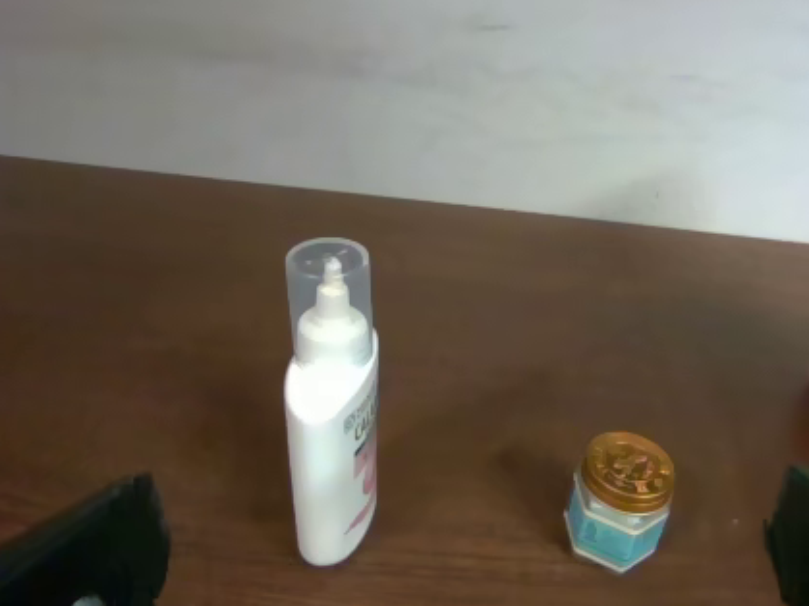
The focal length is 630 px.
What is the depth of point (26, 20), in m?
0.584
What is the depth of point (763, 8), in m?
0.530
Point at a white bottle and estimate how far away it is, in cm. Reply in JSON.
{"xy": [333, 367], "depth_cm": 22.6}
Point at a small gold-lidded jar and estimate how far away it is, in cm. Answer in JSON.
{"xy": [616, 512], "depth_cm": 26.3}
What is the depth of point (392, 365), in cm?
39.7
